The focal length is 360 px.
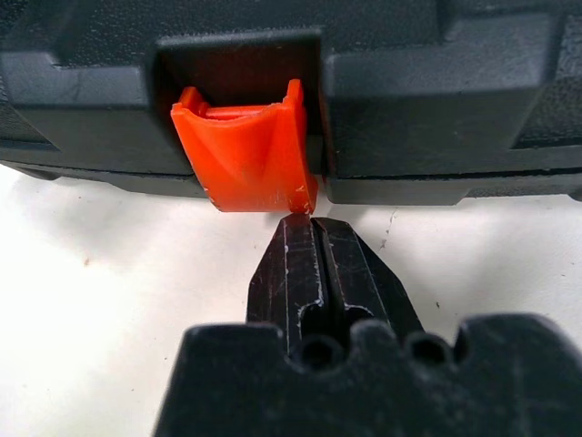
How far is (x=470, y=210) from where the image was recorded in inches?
4.12

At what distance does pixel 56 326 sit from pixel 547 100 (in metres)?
0.146

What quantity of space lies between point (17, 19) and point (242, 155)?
0.195 ft

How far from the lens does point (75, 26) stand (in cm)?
7.7

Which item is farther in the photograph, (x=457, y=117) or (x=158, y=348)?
(x=158, y=348)

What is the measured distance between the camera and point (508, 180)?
3.15 inches

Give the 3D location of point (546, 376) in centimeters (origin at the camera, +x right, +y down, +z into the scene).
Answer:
(3.5, 2.2, 4.8)

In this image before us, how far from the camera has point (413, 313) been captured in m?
0.067

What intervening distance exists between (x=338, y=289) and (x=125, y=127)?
5.7cm

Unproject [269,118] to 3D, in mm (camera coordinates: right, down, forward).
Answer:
(-4, -19, 72)

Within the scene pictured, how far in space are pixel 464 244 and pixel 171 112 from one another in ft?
0.276

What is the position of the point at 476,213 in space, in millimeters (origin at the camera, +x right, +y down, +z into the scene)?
(54, 0, 104)

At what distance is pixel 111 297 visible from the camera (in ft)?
0.388

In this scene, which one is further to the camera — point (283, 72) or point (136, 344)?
point (136, 344)

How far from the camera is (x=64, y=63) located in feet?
0.245

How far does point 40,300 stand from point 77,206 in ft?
0.117

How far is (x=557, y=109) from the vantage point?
63 mm

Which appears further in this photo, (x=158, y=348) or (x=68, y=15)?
(x=158, y=348)

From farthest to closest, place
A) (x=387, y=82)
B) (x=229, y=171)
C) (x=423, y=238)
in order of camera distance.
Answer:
(x=423, y=238)
(x=229, y=171)
(x=387, y=82)

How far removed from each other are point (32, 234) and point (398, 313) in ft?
0.444

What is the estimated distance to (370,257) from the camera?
8.4cm

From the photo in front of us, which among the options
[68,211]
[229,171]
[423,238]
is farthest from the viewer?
[68,211]

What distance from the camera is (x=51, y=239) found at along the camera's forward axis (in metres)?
0.131
